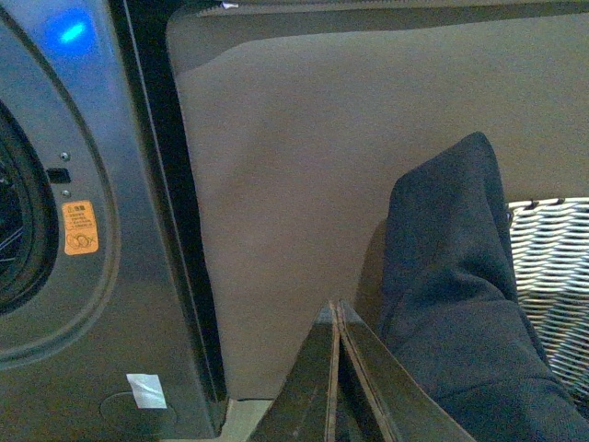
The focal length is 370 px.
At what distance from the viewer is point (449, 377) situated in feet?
0.56

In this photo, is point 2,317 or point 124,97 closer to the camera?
point 124,97

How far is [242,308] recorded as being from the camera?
0.46 m

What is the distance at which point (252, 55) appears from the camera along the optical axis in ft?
1.01

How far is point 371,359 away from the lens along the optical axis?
0.07 meters

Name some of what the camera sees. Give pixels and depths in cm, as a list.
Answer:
- plain grey-brown panel (304, 184): 36.5 cm
- woven basket (552, 250): 39.4 cm
- clothes (456, 305): 20.3 cm

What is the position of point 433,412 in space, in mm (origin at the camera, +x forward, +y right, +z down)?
(61, 23, 32)

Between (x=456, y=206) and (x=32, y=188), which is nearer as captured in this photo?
(x=456, y=206)

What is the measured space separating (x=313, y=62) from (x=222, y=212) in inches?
6.88

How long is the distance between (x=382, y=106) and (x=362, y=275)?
0.19m

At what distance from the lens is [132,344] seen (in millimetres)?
461

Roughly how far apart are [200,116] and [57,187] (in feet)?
0.53

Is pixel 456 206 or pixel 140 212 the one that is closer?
pixel 456 206

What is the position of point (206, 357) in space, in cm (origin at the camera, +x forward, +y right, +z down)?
(50.2, -12.1, 18.2)

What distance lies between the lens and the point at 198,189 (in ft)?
1.24

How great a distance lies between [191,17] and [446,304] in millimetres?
292

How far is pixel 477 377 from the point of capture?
0.535ft

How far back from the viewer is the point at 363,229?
1.279 feet
